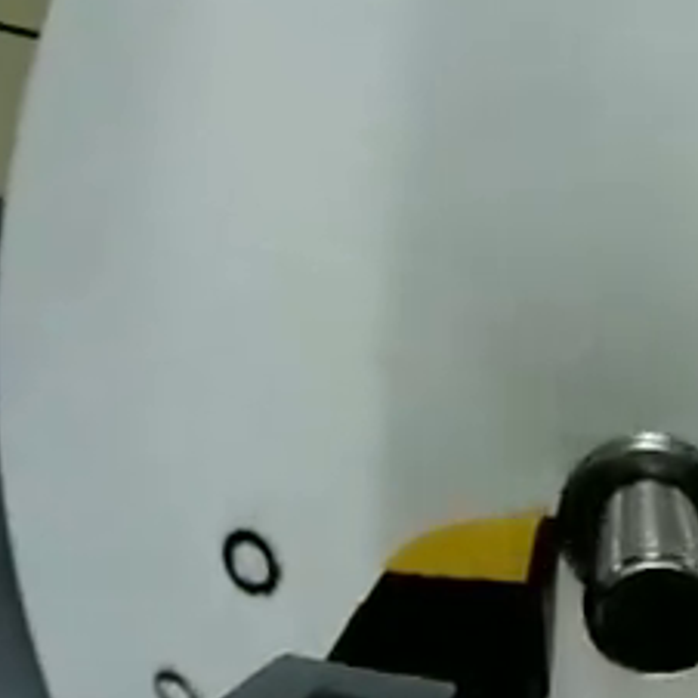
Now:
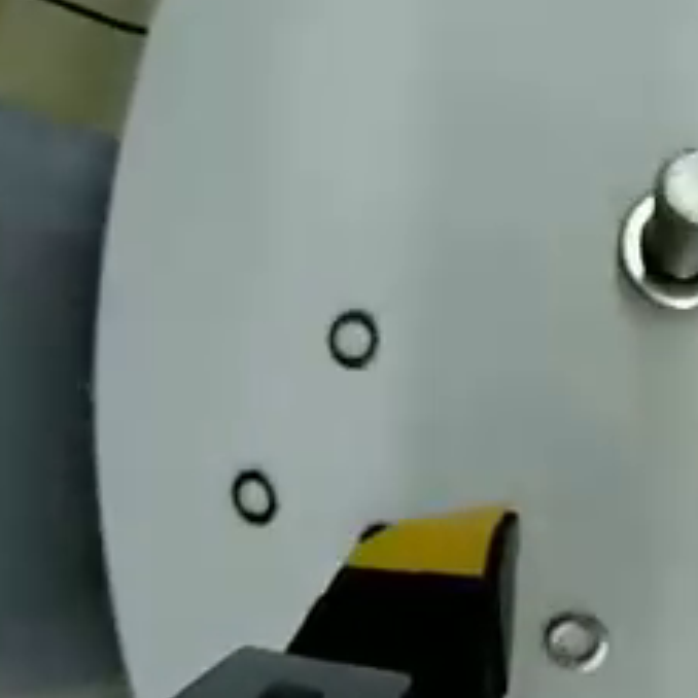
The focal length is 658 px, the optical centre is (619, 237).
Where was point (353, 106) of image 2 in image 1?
[232, 242]
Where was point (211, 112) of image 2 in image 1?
[83, 228]
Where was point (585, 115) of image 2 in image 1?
[532, 279]
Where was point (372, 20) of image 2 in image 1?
[254, 109]
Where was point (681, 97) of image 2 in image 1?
[672, 252]
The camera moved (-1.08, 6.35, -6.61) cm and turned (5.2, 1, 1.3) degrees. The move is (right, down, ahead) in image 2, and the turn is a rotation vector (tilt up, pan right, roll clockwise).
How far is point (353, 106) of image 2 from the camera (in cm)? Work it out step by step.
In image 1: (232, 242)
Lens distortion: too large to triangulate
Depth ~ 21.5 cm
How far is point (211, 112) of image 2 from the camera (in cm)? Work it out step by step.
In image 1: (83, 228)
Lens distortion: too large to triangulate
Depth ~ 21.7 cm
